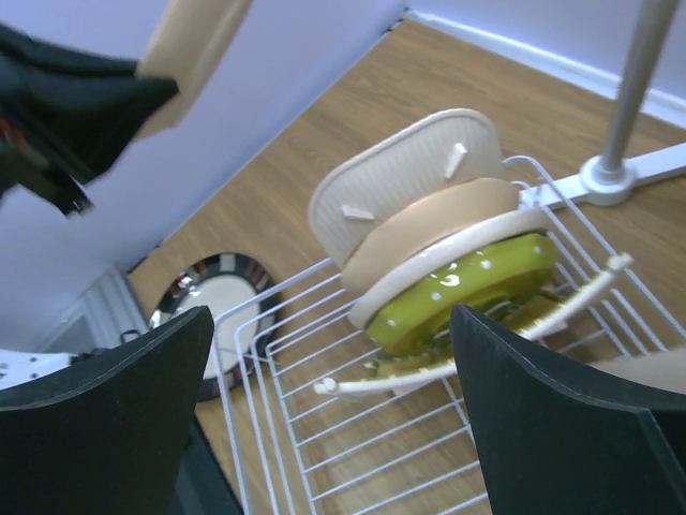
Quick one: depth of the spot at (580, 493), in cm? 6.9 centimeters
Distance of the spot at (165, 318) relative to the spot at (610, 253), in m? 0.614 meters
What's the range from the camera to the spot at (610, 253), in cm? 47.1 centimeters
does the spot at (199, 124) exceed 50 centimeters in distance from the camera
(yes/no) yes
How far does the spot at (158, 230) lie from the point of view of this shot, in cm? 79.3 centimeters
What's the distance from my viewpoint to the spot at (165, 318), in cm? 65.1 centimeters
